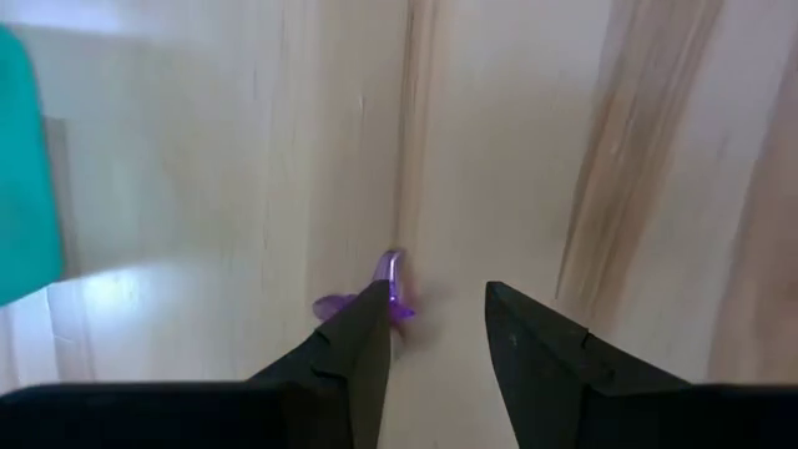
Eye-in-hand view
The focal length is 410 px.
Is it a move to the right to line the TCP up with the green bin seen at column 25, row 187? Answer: No.
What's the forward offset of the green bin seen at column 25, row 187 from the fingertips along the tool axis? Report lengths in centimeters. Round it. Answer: Approx. 6cm.
